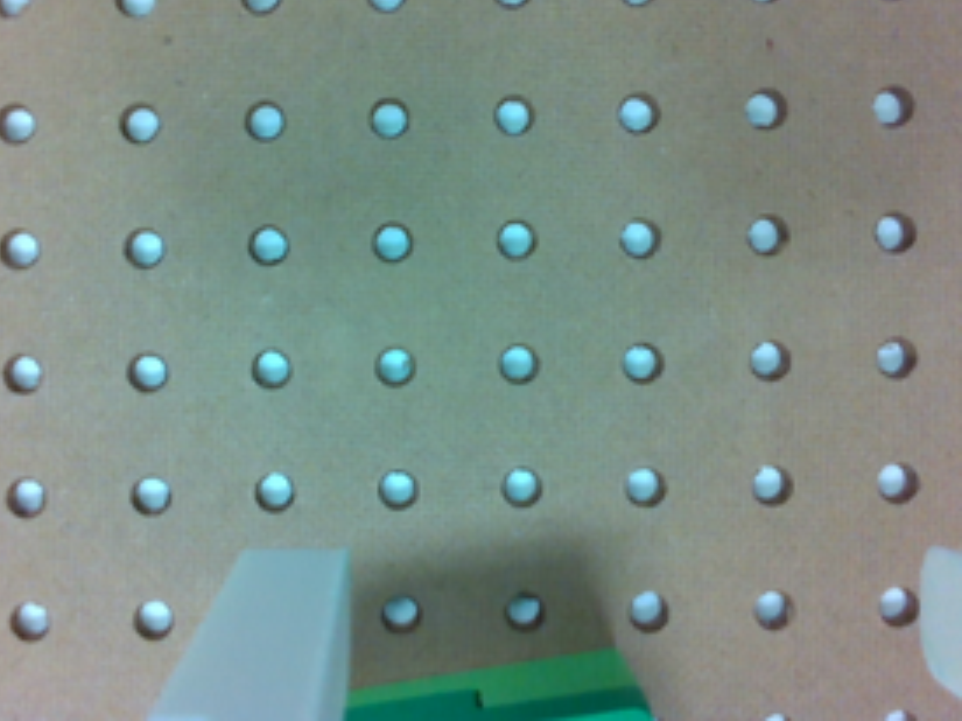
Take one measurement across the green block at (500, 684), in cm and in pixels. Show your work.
Actual size ≈ 4.8 cm
Edges: (390, 684), (634, 684)
Size in pixels = 634 - 390 = 244 px
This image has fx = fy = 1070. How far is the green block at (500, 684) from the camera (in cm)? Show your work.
Depth = focal length · actual size / size in pixels = 1070 · 4.8 / 244 = 21.0 cm
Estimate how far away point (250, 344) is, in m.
0.211
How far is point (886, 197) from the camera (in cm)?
21.0
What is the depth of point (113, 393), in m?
0.211
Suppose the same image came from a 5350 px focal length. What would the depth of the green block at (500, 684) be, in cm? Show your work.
Depth = focal length · actual size / size in pixels = 5350 · 4.8 / 244 = 105.2 cm
